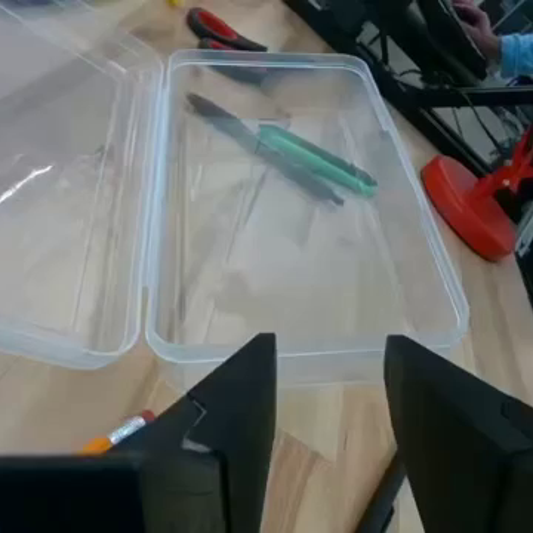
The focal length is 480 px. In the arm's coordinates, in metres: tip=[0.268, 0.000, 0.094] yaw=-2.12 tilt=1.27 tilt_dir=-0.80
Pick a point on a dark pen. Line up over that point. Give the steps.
Dark pen: pixel (227, 123)
Spot straight below the gripper: (131, 500)
Offset right in the picture: about -0.002 m
Offset up in the picture: about 0.260 m
Picture right, in the arm's axes = (cos(yaw), sin(yaw)) = (cos(-2.12), sin(-2.12)) = (-0.522, -0.853)
Picture up, in the arm's axes = (-sin(yaw), cos(yaw)) = (0.853, -0.522)
Move = offset right * picture right + offset up * picture up = -0.002 * (-0.522, -0.853) + 0.260 * (0.853, -0.522) = (0.223, -0.134) m
Goal = tip + move = (0.268, 0.000) + (0.223, -0.134) = (0.491, -0.134) m
Length of the move = sqrt(0.223^2 + (-0.134)^2) = 0.260 m
Lined up to begin with (within 0.02 m)? 0.260 >= 0.02, so no
